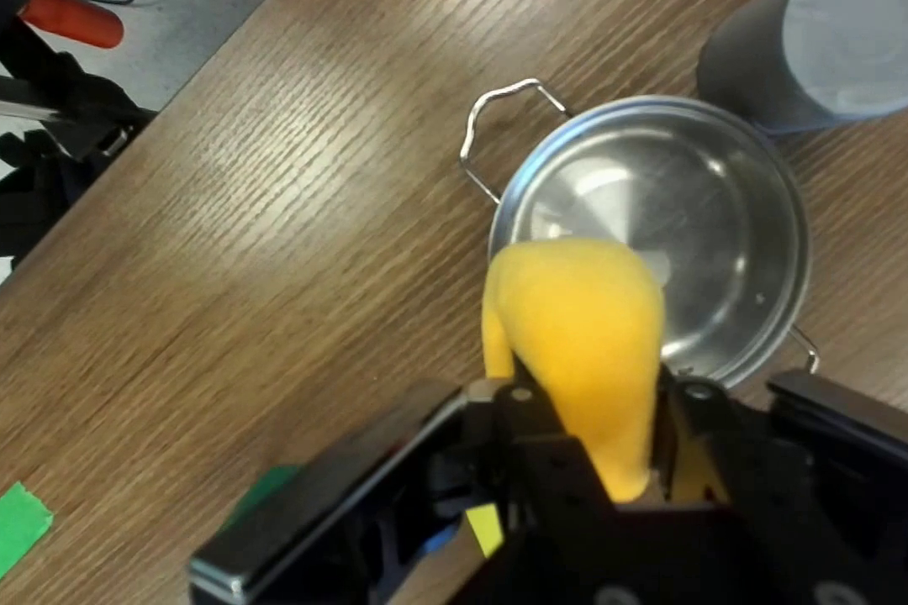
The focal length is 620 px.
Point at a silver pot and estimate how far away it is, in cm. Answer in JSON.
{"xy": [657, 175], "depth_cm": 21.9}
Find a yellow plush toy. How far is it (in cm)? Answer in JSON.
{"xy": [544, 316], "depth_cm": 14.9}
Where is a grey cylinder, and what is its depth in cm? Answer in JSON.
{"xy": [813, 64], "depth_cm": 15.1}
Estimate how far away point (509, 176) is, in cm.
22.7
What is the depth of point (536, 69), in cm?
21.8
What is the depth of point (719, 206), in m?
0.222
